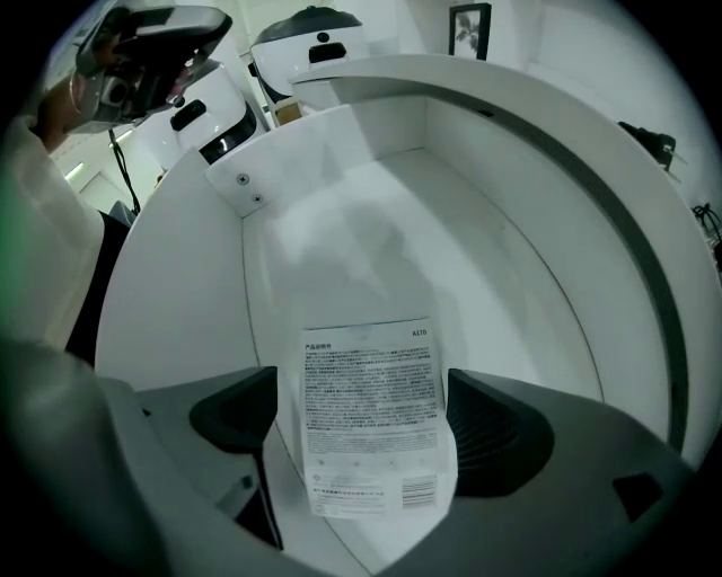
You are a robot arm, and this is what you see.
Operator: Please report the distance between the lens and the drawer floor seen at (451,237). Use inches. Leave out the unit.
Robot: 5.4
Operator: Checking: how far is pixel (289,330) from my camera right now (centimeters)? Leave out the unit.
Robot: 13.0
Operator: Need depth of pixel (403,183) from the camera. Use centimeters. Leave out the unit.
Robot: 17.0
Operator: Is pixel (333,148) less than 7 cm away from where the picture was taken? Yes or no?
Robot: no
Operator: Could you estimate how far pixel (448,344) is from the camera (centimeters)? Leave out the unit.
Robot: 10.8
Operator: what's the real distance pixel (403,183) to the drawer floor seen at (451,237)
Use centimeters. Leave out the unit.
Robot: 8.6
